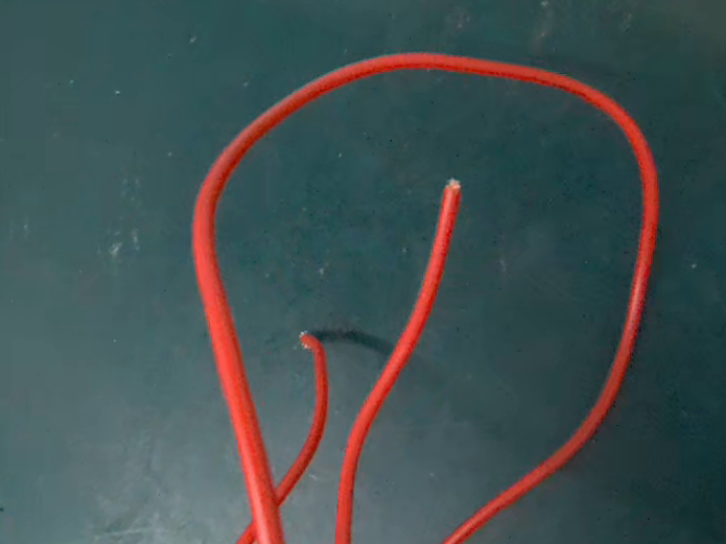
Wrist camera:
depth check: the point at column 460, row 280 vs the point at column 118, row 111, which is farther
The point at column 118, row 111.
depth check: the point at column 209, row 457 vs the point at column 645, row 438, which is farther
The point at column 209, row 457.
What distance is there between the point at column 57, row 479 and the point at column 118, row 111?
135 mm.
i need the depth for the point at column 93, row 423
246 mm.
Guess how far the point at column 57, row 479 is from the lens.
245 mm.
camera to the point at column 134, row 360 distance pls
247 mm.
